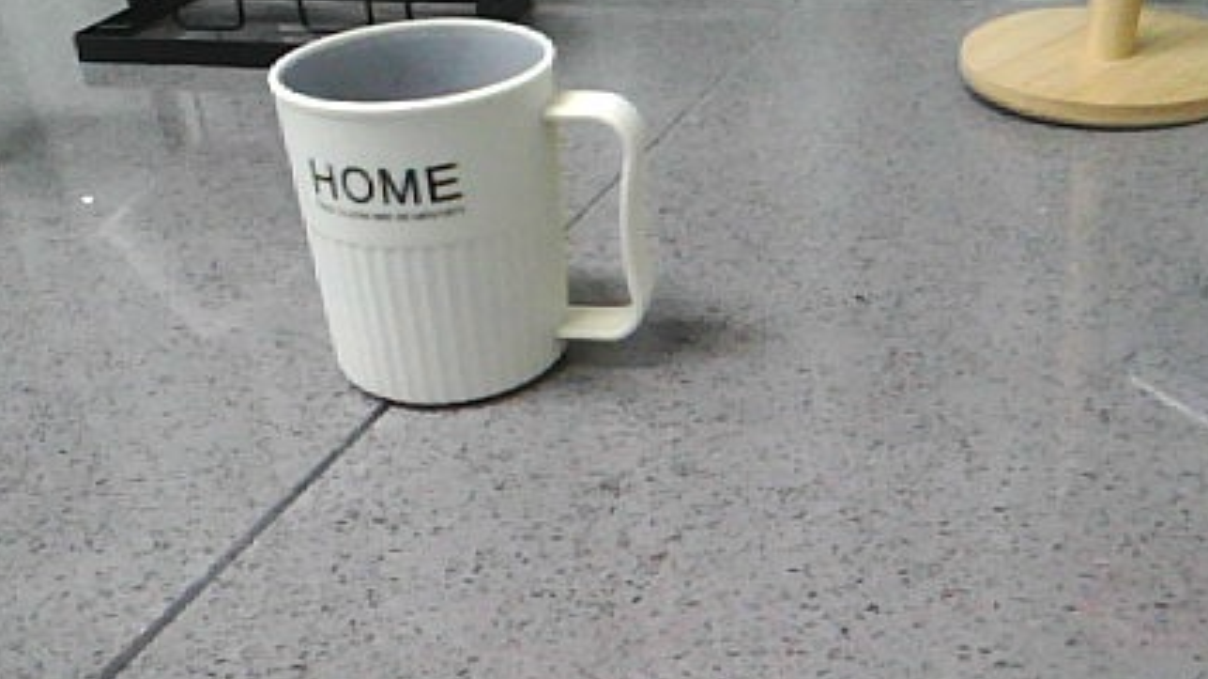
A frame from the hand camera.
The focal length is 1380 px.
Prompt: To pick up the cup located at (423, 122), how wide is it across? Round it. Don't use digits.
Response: Ten centimetres

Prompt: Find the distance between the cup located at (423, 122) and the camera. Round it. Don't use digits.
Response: Thirty-seven centimetres

